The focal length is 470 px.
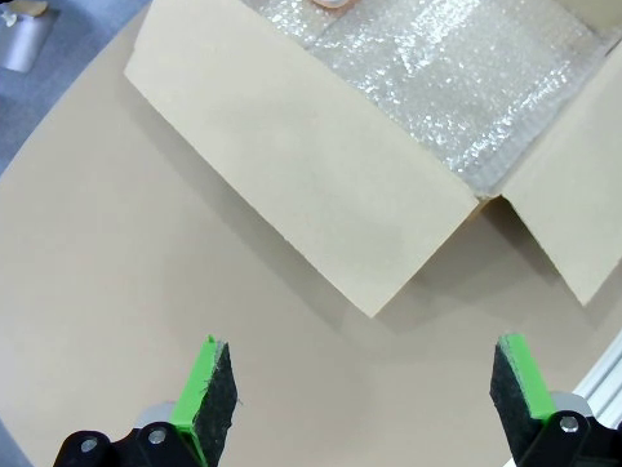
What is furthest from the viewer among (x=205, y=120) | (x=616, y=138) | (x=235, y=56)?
(x=205, y=120)

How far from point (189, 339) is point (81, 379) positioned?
5.32 inches

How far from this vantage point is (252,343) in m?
0.407

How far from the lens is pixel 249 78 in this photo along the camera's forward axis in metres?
0.352

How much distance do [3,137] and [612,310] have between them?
2.031m

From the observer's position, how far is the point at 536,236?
295 mm

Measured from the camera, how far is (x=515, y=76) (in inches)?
15.44

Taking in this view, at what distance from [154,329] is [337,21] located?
344mm

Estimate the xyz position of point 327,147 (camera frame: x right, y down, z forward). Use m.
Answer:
(0.011, -0.062, 0.333)

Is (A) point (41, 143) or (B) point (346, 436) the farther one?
(A) point (41, 143)

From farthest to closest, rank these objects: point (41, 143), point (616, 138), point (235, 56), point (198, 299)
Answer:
point (41, 143) → point (198, 299) → point (235, 56) → point (616, 138)

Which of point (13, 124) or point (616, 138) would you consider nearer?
point (616, 138)

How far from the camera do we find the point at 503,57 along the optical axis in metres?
0.397

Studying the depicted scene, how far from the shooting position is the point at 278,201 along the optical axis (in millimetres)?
361

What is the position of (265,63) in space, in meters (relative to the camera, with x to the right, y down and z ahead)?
(-0.036, -0.130, 0.343)

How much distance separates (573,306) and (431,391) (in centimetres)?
14.8

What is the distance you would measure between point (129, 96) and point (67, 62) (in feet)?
4.791

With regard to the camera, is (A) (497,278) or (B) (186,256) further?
(B) (186,256)

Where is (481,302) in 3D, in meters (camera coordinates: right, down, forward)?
(0.146, 0.060, 0.381)

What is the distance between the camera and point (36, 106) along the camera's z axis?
5.212 feet

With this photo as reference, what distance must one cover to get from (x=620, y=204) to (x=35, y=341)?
0.573 meters

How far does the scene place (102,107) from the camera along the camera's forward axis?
1.520 feet

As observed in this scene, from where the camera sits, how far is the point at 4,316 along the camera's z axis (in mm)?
452
